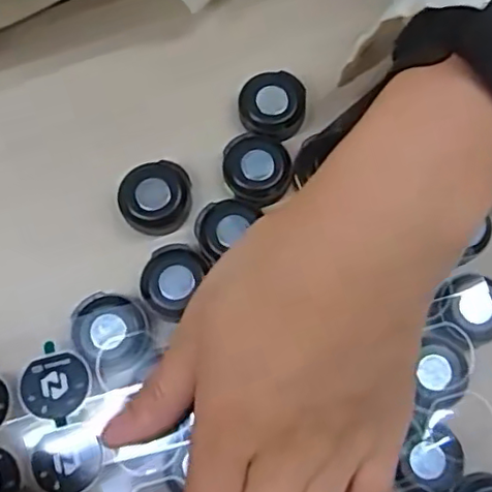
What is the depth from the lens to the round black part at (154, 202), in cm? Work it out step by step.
Edges: (160, 160), (160, 235)
Actual size across the view ≈ 3.2 cm
Size in pixels = 235 − 160 = 75 px
Focal length ≈ 630 px
Distance = focal length × actual size ÷ size in pixels = 630 × 3.2 ÷ 75 = 26.9 cm
